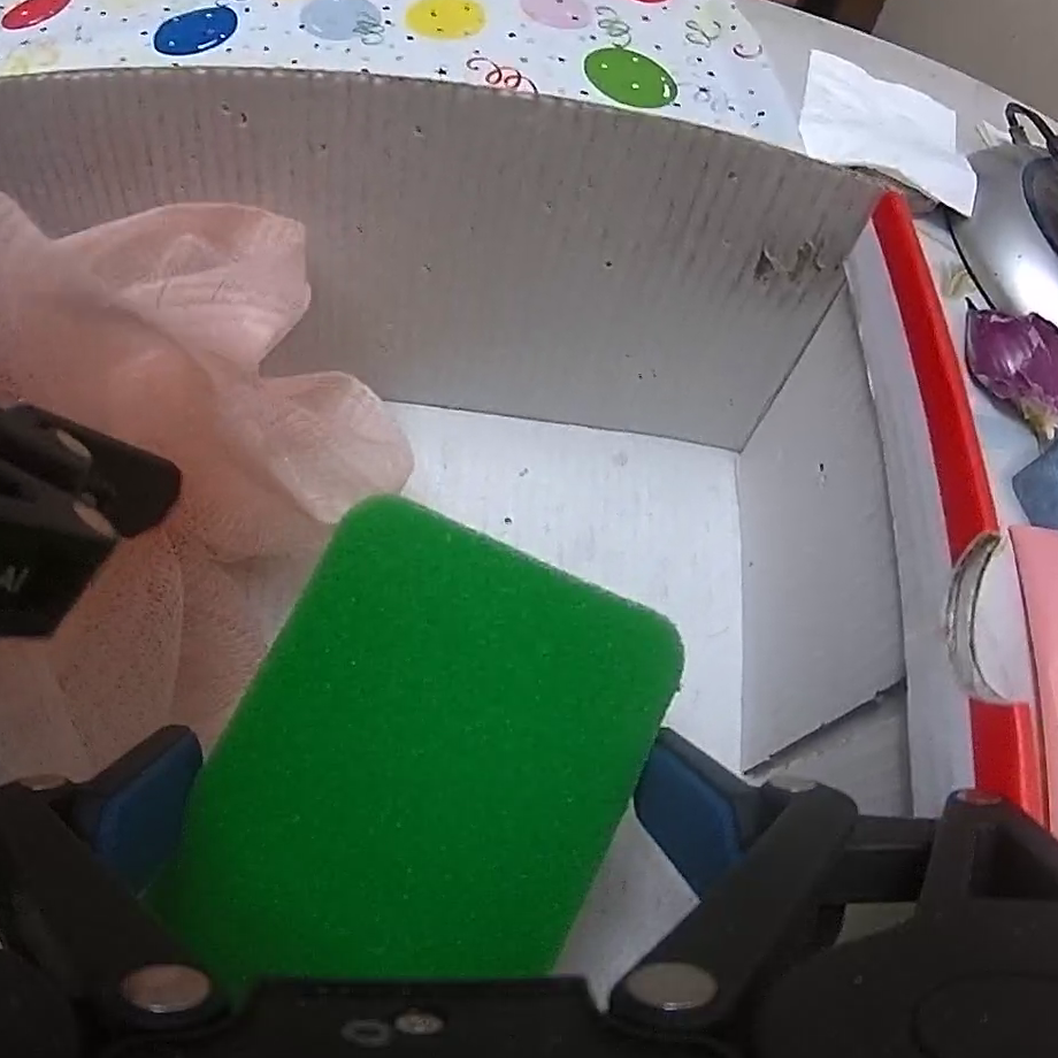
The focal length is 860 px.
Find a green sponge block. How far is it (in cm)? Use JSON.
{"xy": [418, 782], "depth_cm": 13.0}
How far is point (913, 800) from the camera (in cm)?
11.8
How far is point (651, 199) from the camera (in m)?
0.168
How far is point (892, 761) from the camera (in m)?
0.128
